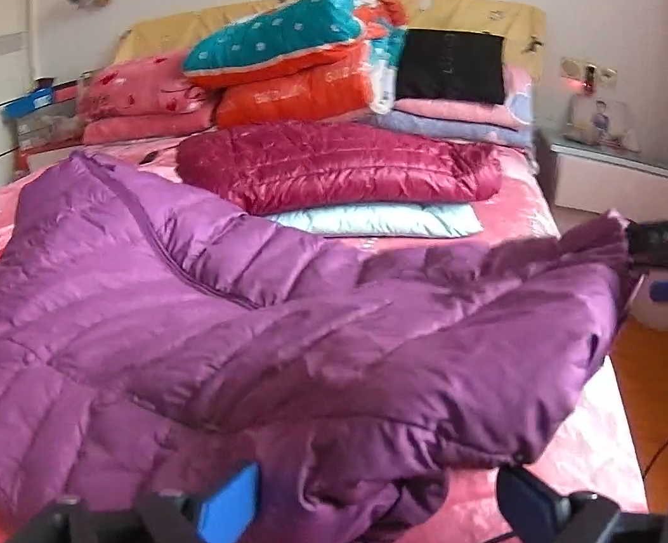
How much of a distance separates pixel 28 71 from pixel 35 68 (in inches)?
1.75

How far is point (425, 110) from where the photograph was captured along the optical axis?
1.458 metres

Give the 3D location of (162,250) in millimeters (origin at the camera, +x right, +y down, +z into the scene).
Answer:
(-167, -25, 441)

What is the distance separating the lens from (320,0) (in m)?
1.237

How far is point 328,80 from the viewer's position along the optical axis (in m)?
1.389

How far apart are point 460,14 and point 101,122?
1.464 metres

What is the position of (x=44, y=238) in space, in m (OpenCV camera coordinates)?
(-0.280, -0.044, 0.399)

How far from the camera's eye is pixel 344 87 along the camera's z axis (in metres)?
1.381

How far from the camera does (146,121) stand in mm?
1637

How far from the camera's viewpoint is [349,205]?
68.7 centimetres

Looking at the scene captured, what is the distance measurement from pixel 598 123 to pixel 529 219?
1284mm

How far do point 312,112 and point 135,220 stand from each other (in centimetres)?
109.8

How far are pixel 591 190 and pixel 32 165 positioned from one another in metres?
2.538

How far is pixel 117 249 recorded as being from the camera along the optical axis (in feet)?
1.359

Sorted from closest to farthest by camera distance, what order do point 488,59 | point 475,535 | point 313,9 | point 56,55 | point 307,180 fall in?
1. point 475,535
2. point 307,180
3. point 313,9
4. point 488,59
5. point 56,55

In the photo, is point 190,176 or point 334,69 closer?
point 190,176

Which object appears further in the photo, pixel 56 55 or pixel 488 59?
pixel 56 55

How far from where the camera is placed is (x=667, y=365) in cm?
116.3

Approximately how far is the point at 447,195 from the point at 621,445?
48.6 centimetres

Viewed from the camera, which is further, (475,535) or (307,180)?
(307,180)

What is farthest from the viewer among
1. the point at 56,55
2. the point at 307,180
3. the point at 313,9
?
the point at 56,55

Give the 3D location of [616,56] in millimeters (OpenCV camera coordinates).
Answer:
(1110, -956, 1570)

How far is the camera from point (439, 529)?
23.8 centimetres
